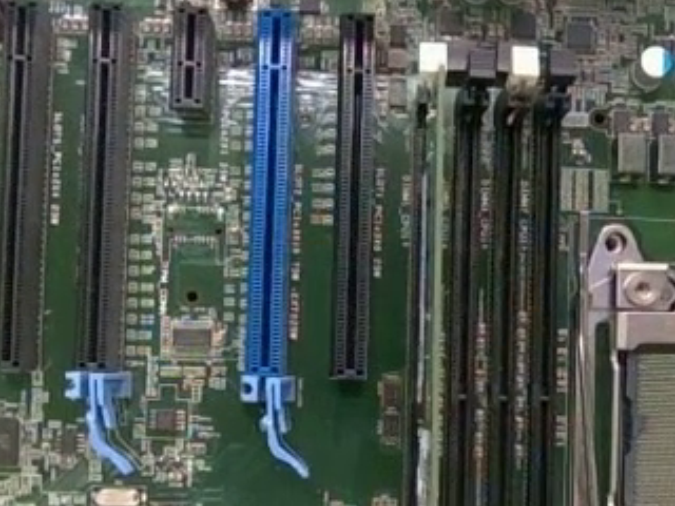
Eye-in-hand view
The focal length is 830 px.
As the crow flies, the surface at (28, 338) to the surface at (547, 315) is 0.129 metres.
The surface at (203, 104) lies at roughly 0.213 metres from the camera.
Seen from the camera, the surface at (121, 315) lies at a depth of 0.213 metres.
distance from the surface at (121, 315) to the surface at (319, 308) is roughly 0.050 metres
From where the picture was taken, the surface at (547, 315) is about 0.208 metres away.
